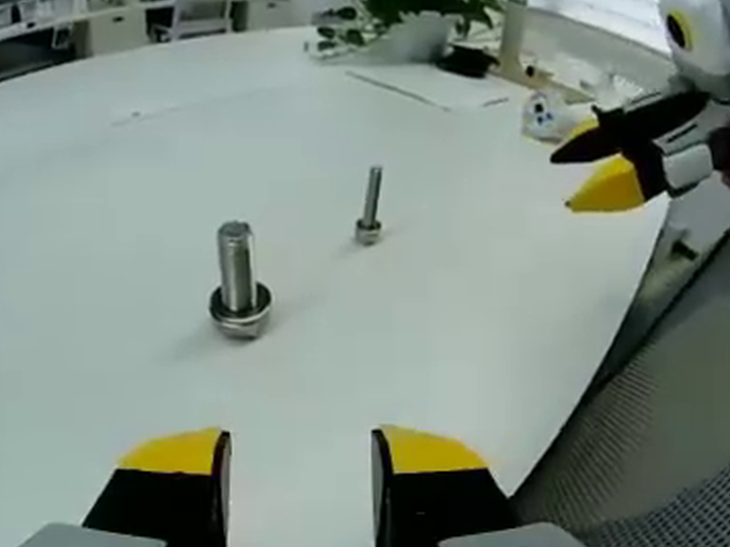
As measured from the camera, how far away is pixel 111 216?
322 millimetres

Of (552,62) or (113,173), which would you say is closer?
(113,173)

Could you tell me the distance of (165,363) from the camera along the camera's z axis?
221 mm

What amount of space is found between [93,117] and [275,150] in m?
0.304

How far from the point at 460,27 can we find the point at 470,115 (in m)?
0.462

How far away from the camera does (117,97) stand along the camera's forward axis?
574 millimetres

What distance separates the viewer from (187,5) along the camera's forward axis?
2328mm

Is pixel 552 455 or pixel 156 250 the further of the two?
pixel 156 250

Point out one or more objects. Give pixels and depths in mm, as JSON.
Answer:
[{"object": "washer", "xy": [240, 322], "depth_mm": 234}, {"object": "table", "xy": [23, 234], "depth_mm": 286}, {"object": "thick stud", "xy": [240, 279], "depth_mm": 225}]

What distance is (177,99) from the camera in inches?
22.58

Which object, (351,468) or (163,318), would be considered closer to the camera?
(351,468)

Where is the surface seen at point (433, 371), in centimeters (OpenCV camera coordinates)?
(4.1, 5.7, 24.7)

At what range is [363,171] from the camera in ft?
1.427

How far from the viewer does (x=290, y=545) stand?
0.520 ft

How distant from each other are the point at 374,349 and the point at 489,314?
0.088 metres

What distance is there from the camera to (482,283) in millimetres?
316

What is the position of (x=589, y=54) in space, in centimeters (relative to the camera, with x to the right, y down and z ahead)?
(136.1, -121.0, 205.1)

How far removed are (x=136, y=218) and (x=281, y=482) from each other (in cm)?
25.3
